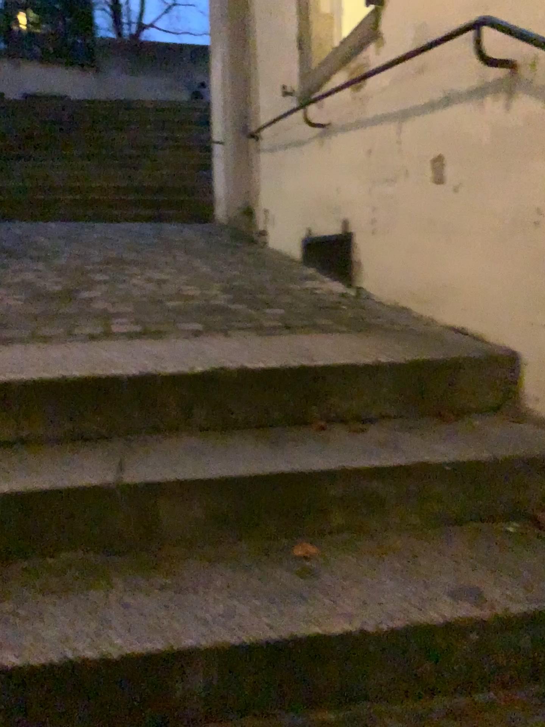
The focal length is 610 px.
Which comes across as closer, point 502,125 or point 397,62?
point 502,125

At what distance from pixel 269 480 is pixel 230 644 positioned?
37cm

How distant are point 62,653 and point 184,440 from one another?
0.55m

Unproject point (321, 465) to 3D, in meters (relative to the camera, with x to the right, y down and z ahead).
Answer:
(0.11, 0.24, 1.31)

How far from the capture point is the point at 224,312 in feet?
7.03

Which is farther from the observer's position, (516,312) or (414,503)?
(516,312)

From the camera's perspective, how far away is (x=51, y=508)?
123 cm

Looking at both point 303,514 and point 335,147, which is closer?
point 303,514

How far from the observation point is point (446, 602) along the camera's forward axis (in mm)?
1087

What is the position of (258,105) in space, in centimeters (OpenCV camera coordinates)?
(-9, -177, 430)

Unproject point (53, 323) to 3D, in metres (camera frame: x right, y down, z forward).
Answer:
(-0.70, -0.10, 1.97)

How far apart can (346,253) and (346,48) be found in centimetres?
88

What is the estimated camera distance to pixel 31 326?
1.94m

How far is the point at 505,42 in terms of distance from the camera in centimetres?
155

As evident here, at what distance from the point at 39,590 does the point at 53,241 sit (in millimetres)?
3430

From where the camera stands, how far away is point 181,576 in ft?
3.82

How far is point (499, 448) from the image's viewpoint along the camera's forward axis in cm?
141

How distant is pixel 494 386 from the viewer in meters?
1.65

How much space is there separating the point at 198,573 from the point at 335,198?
2.11m

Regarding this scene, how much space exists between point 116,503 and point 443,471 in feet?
2.35

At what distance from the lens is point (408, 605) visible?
3.53ft

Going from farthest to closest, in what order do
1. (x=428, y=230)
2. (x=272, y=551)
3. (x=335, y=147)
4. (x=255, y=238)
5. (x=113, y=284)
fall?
(x=255, y=238)
(x=335, y=147)
(x=113, y=284)
(x=428, y=230)
(x=272, y=551)

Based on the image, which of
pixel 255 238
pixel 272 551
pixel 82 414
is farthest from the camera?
pixel 255 238
